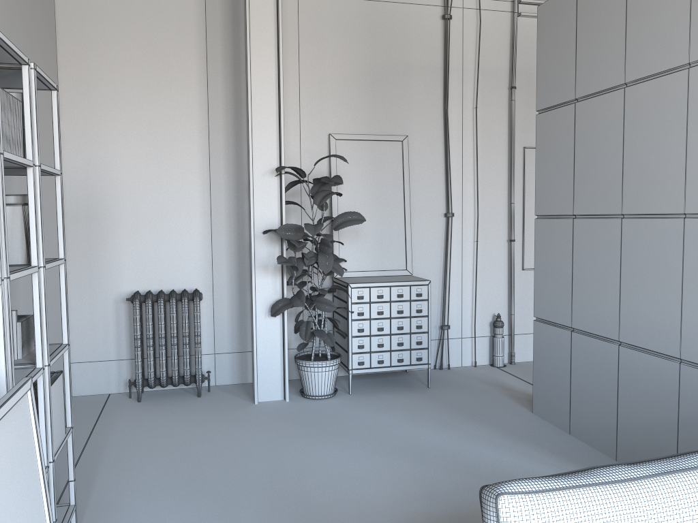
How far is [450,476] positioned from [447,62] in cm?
417

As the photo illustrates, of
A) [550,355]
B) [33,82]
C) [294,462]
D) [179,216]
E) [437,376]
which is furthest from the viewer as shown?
[437,376]

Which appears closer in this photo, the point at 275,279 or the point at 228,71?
the point at 275,279

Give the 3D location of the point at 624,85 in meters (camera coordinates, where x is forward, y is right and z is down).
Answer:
(3.82, 1.74, -1.11)

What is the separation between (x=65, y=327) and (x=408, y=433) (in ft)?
8.49

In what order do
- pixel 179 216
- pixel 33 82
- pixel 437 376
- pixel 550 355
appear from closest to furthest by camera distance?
pixel 33 82 < pixel 550 355 < pixel 179 216 < pixel 437 376

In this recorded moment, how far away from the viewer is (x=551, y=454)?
409cm

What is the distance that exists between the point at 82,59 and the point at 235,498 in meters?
4.07

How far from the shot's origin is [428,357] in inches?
224

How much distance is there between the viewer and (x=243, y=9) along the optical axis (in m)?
5.70

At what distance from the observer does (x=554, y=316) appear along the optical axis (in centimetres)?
461

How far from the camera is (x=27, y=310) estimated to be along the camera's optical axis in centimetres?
417

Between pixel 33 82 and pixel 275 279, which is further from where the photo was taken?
pixel 275 279

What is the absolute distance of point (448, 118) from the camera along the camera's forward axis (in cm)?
628

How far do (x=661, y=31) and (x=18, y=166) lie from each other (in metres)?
3.44

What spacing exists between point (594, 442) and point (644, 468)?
107 inches

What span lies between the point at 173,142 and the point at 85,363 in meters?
2.20

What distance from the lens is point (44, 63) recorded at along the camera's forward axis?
4.87 meters

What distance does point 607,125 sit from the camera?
3960mm

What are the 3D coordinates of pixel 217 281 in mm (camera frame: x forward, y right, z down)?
(5811, -1261, 193)

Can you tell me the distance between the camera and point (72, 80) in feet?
17.6

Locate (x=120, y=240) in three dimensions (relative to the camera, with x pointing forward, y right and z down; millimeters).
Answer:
(5567, -2100, -191)

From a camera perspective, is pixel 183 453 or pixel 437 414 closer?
pixel 183 453
